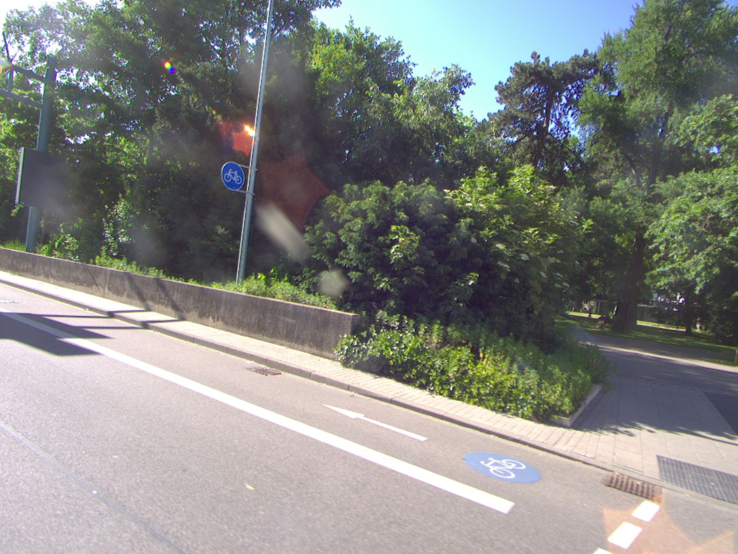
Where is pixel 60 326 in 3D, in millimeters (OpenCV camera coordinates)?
(-5649, 876, 8541)

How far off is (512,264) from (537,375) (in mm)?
2984

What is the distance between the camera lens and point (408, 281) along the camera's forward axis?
8031 mm

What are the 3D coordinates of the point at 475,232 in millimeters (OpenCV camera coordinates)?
(2091, -840, 8890)

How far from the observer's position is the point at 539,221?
32.1ft

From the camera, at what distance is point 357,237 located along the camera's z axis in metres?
8.69

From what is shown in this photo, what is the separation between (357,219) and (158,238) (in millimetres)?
8177

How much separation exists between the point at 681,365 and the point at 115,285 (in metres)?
17.5

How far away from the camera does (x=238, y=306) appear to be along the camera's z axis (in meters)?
9.65

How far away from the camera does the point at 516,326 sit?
897 cm

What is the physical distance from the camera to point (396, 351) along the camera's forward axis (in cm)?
732

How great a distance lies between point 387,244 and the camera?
8533 millimetres

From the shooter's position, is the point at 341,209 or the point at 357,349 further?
the point at 341,209

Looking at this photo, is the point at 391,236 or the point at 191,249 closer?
the point at 391,236

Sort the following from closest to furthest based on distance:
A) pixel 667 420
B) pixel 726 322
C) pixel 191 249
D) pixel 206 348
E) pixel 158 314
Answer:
pixel 667 420, pixel 206 348, pixel 158 314, pixel 191 249, pixel 726 322

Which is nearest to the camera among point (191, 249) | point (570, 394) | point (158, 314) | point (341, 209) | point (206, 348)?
point (570, 394)

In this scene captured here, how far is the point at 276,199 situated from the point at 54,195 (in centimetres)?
1004

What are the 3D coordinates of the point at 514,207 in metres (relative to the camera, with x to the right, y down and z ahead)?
(3.09, -1.42, 9.59)

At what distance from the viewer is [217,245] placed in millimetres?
12220

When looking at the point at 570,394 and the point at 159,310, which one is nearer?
the point at 570,394

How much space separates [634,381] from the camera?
1015 centimetres

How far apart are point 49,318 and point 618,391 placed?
11.3 metres

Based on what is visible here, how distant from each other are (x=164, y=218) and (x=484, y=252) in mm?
10881
